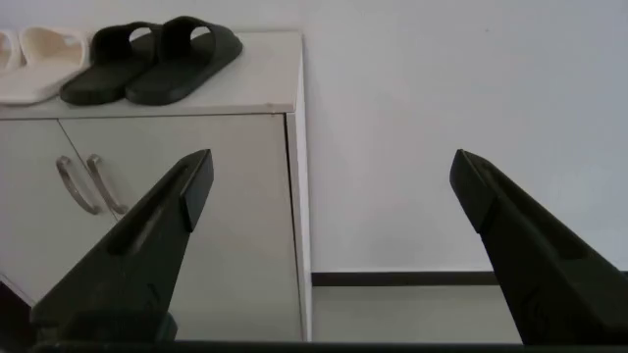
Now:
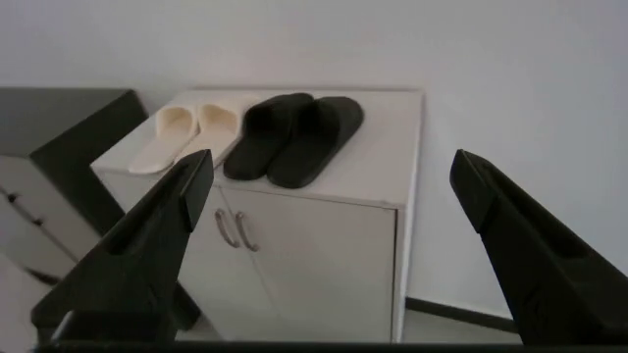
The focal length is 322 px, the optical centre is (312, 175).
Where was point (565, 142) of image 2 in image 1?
[431, 83]
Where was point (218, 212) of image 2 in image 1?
[61, 161]
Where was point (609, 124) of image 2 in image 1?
[460, 62]
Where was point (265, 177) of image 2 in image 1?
[123, 100]
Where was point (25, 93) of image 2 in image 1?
out of view
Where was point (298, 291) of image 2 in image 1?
[188, 264]
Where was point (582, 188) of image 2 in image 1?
[448, 129]
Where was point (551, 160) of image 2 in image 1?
[422, 102]
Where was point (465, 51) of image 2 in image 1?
out of view
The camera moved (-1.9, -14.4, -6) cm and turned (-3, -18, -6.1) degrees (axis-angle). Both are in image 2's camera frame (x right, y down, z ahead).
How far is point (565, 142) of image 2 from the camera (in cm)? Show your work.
Match in image 1: (431, 83)
Lens distortion: small
With the camera's turn undone = (431, 83) rotated by (3, 18, 6.1) degrees = (583, 66)
Shift in y = 66 - 142 = -76 px
Pixels from centre = 66 - 175 = -109 px
Depth = (focal length * move down - pixels from centre * move ahead) / shift = (322 * (-14.4) - (-109) * (-6)) / (-76) = (-4636.8 - 654) / (-76) = -5290.8 / (-76) = 69.6 cm
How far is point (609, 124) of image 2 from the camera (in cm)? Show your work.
Match in image 1: (460, 62)
Lens distortion: small
With the camera's turn undone = (460, 62) rotated by (3, 18, 6.1) degrees = (632, 39)
Shift in y = 39 - 124 = -85 px
Pixels from centre = 39 - 175 = -136 px
Depth = (focal length * move down - pixels from centre * move ahead) / shift = (322 * (-14.4) - (-136) * (-6)) / (-85) = (-4636.8 - 816) / (-85) = -5452.8 / (-85) = 64.2 cm
